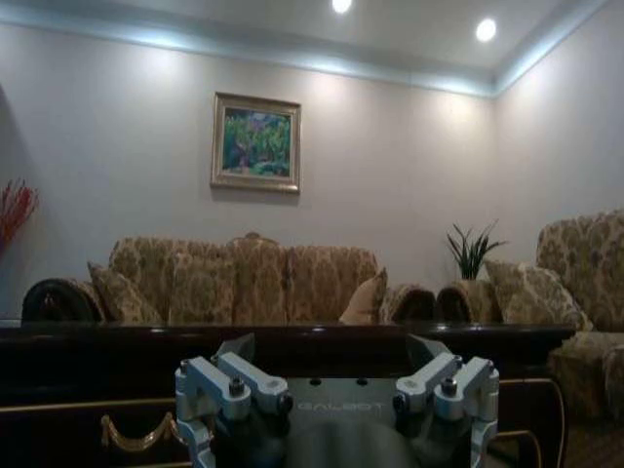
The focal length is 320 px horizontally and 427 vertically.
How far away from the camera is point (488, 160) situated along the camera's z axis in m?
3.37

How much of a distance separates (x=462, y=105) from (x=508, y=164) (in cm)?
66.1

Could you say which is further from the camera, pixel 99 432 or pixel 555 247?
pixel 555 247

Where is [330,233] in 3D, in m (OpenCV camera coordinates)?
(0.129, -0.032, 2.906)

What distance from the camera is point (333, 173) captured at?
299.5cm

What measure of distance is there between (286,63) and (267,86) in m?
0.26

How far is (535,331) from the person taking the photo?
777 millimetres

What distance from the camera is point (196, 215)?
8.778 ft

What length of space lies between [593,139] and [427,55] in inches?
60.96

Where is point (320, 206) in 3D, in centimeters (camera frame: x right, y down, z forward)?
(4.0, -22.1, 292.3)

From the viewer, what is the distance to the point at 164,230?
260.2cm

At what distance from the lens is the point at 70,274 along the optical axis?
7.908 feet

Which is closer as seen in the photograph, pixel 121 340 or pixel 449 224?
pixel 121 340

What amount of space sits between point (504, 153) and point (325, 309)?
237.3 cm

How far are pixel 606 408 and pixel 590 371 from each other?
8.8cm

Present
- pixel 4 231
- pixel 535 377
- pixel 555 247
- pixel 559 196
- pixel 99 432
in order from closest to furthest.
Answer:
pixel 99 432, pixel 535 377, pixel 555 247, pixel 4 231, pixel 559 196

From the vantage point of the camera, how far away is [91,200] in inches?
99.00

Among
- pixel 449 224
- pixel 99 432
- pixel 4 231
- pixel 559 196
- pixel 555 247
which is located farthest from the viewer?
pixel 449 224

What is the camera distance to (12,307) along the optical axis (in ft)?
7.56

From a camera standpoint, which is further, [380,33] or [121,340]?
[380,33]

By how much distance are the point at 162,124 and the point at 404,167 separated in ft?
7.40

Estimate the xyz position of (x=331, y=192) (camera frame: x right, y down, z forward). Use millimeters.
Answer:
(140, -319, 2963)

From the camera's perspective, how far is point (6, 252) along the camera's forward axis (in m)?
2.34
